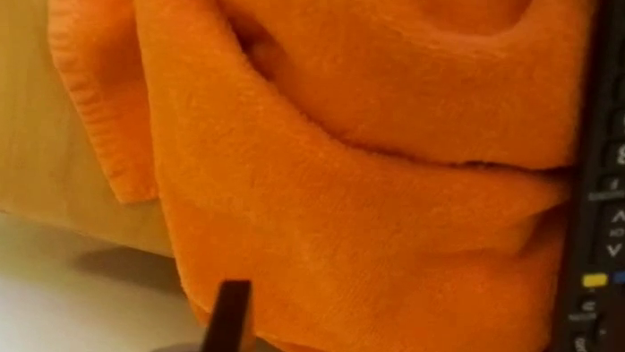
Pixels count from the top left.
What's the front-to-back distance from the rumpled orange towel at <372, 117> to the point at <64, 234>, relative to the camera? 22.1 cm
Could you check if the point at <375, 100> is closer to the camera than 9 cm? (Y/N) N
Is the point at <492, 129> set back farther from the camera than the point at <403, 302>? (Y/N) N
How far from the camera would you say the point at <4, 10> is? 29.4 cm
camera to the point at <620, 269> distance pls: 22.0 cm
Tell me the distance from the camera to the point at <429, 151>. 20.4 cm
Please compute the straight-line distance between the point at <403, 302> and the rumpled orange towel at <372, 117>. 7.7 cm
